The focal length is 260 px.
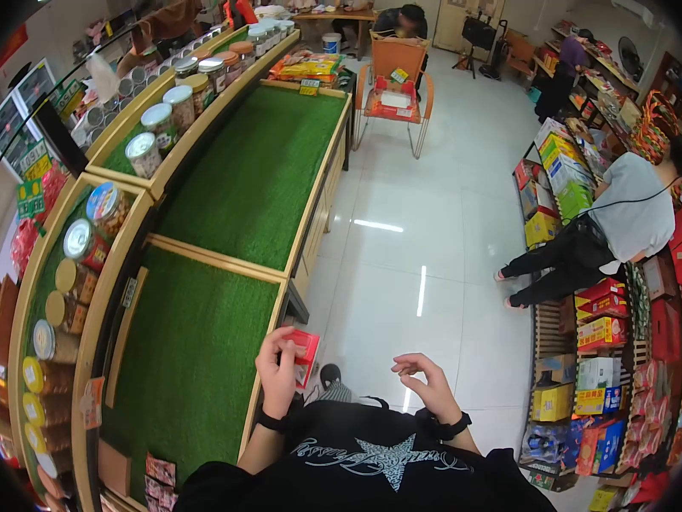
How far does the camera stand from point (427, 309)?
3887 mm

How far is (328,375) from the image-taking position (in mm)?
1296

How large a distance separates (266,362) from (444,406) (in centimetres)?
28.0

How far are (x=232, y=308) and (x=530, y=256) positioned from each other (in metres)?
1.430

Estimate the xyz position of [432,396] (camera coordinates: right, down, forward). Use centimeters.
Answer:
(13.9, 21.7, 34.2)

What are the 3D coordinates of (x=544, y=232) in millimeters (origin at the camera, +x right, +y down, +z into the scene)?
(1477, -160, 1475)

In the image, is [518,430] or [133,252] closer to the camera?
[133,252]

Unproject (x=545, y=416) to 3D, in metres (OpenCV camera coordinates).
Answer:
(1.154, 0.926, 0.925)

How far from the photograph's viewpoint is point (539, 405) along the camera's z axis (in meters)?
1.030

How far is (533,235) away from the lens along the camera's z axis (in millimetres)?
1536

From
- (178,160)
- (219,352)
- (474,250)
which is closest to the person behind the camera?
(178,160)

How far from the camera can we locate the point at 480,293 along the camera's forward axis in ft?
5.091

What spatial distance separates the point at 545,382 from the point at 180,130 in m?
2.098

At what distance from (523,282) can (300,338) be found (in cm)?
162.7

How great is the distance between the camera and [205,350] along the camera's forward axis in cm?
75.5

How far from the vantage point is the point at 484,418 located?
1216 millimetres

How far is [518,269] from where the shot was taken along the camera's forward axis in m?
1.366

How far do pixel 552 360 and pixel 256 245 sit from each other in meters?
1.720

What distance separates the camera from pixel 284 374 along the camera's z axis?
339 mm

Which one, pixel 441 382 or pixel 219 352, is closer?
pixel 441 382

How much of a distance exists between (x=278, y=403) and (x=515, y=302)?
1.610 meters

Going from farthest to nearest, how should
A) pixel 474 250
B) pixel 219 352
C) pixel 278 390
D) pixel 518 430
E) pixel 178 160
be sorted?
pixel 474 250
pixel 518 430
pixel 219 352
pixel 178 160
pixel 278 390
